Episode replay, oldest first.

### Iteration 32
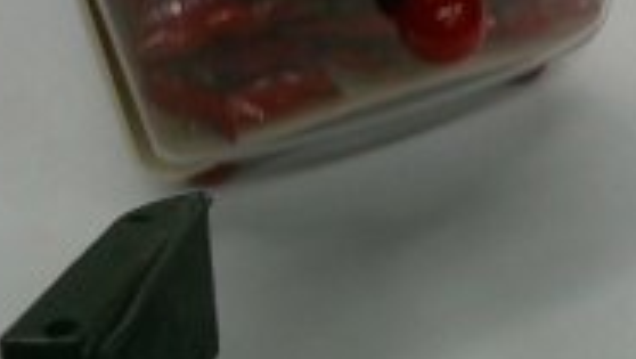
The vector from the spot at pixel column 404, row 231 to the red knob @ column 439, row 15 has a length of 2.4in.
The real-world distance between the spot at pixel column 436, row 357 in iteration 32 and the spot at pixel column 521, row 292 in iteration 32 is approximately 1.0in.
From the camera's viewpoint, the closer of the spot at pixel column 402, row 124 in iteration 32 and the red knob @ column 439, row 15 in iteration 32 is the red knob @ column 439, row 15 in iteration 32.

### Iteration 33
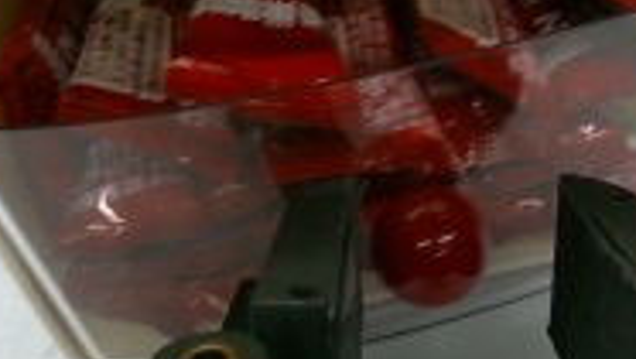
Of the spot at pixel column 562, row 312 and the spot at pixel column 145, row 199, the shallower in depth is the spot at pixel column 562, row 312.

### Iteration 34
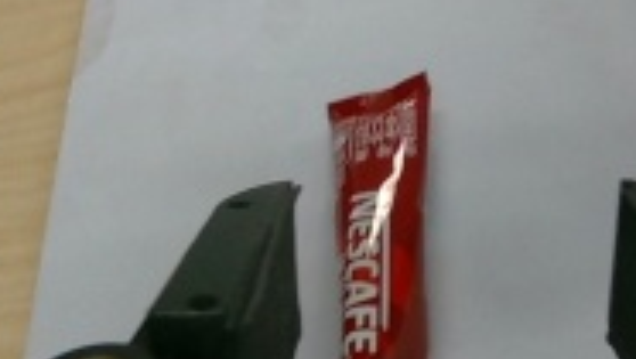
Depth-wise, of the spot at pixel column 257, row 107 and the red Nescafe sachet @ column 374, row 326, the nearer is the red Nescafe sachet @ column 374, row 326.

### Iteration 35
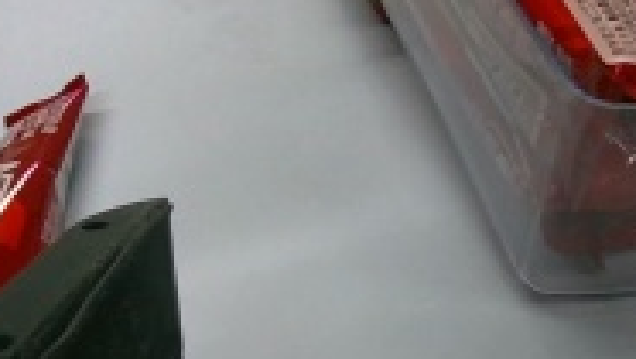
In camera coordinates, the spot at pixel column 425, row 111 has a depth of 7.6in.
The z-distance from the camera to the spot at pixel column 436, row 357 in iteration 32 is 6.2in.
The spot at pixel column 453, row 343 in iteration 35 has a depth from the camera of 5.6in.
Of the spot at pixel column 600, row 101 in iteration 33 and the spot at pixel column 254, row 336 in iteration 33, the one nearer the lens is the spot at pixel column 254, row 336 in iteration 33.
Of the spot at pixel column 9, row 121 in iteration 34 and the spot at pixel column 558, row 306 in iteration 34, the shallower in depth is the spot at pixel column 558, row 306 in iteration 34.
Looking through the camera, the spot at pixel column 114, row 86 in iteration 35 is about 8.6in away.
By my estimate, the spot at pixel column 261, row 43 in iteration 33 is 4.3in from the camera.
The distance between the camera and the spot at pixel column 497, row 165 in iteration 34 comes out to 6.8in.
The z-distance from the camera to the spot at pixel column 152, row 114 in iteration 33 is 4.3in.
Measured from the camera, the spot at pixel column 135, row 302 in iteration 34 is 6.4in away.
